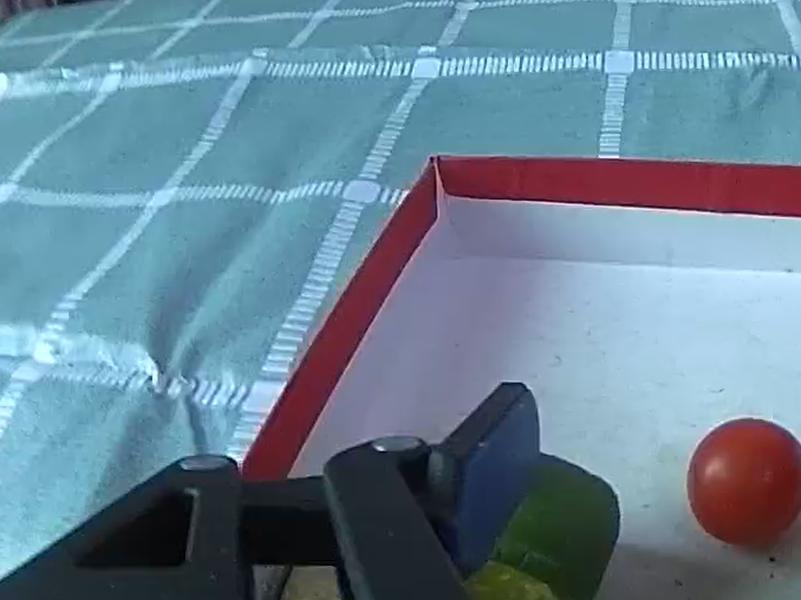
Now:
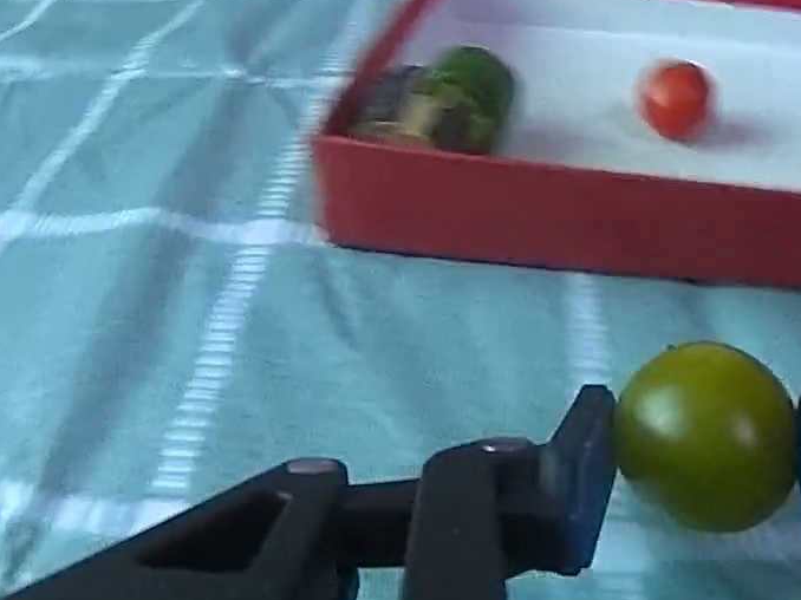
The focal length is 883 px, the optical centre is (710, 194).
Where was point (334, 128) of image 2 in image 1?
out of view
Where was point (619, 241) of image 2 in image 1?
out of view
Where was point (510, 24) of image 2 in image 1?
[531, 261]
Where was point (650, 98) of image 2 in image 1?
[700, 495]
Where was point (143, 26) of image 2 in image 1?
[74, 266]
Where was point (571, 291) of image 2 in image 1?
out of view
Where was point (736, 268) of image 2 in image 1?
out of view
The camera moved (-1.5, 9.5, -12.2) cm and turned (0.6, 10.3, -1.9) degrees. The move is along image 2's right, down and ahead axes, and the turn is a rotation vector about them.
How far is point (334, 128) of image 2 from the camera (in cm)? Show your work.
Same point in image 1: out of view, so can't triangulate
Depth ≈ 22.4 cm
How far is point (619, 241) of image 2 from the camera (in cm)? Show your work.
Same point in image 1: out of view, so can't triangulate
Depth ≈ 22.5 cm
